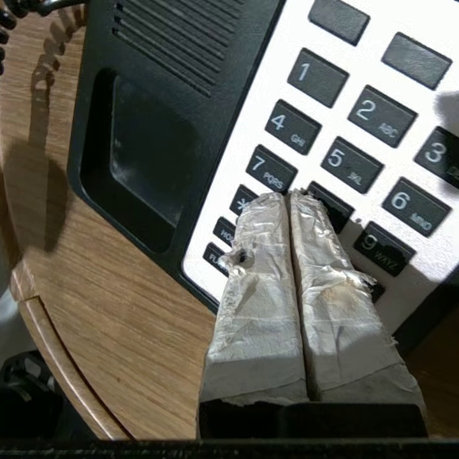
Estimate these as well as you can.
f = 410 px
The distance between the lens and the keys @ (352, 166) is 11.1 centimetres.
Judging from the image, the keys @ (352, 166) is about 1.5 centimetres long.
